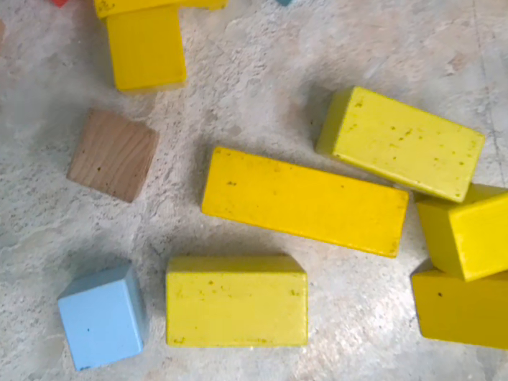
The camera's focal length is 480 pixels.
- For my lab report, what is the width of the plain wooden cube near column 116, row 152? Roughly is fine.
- 3 cm
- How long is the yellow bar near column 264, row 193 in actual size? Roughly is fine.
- 9 cm
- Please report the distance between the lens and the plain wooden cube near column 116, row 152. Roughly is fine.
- 20 cm
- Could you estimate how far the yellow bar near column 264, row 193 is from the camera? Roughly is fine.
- 21 cm
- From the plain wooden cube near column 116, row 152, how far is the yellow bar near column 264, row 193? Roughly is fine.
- 7 cm
